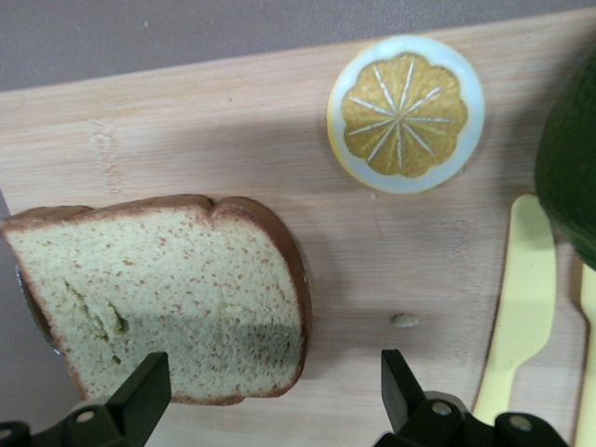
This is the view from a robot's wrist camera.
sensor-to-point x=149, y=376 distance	130 mm
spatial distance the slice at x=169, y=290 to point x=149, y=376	48 mm
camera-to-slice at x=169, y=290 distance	171 mm
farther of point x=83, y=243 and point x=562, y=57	point x=83, y=243
